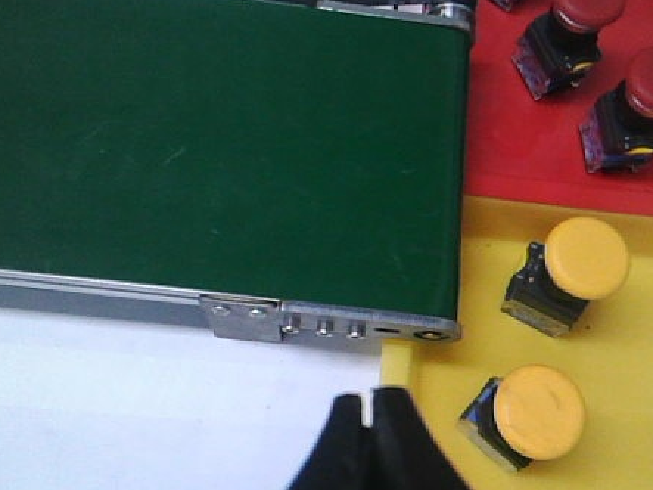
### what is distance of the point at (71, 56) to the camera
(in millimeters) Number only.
341

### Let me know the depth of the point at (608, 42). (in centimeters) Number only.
44.1

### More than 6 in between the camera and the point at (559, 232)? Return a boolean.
True

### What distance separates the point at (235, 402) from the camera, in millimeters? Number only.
364

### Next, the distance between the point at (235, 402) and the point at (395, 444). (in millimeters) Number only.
281

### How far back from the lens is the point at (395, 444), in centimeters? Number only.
9.3

